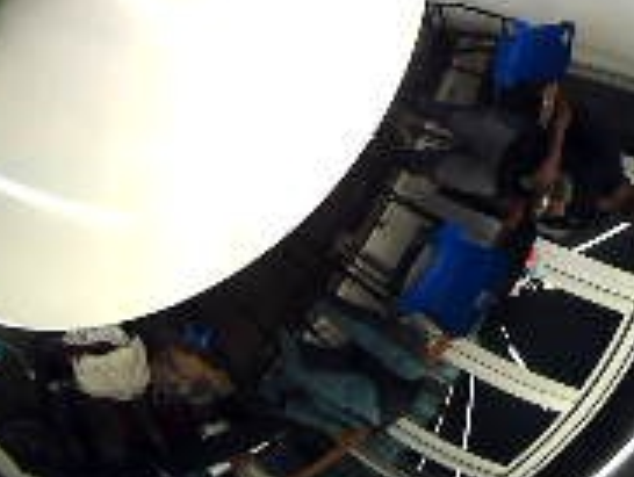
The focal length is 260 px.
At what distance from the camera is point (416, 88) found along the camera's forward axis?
73.43 inches

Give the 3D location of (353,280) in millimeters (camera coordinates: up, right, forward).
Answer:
(-241, 202, 1541)

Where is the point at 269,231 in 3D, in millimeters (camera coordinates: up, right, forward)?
(8, -68, 388)

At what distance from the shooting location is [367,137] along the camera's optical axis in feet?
1.404

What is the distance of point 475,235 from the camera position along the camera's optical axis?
5.454ft

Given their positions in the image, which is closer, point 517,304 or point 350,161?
point 350,161

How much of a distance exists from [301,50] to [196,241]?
26.6 centimetres

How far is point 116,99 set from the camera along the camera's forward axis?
164 mm

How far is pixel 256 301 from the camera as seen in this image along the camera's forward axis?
1799 millimetres

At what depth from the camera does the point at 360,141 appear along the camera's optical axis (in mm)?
423

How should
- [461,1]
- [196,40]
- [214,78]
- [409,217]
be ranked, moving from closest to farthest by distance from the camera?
[196,40]
[214,78]
[461,1]
[409,217]

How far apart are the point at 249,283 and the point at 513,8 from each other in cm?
269.3

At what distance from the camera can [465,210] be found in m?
1.710

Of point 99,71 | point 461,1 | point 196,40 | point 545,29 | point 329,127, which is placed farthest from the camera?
point 461,1

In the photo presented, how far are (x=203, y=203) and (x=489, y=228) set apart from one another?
1798 millimetres

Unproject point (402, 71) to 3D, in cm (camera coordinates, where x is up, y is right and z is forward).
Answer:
(29.8, 16.7, 40.1)

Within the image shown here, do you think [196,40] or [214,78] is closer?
[196,40]

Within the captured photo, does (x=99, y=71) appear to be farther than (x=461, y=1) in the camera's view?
No

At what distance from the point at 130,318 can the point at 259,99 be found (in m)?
0.325

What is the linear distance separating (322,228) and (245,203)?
1.597m

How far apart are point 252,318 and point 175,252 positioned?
170.4cm

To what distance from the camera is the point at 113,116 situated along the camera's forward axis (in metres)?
0.171

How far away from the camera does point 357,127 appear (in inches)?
15.56
